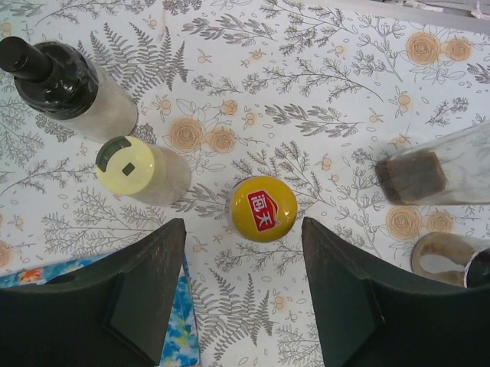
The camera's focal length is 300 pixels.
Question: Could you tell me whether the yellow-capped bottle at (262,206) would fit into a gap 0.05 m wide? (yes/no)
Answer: Yes.

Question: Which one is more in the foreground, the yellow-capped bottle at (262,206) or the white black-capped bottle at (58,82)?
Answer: Going with the yellow-capped bottle.

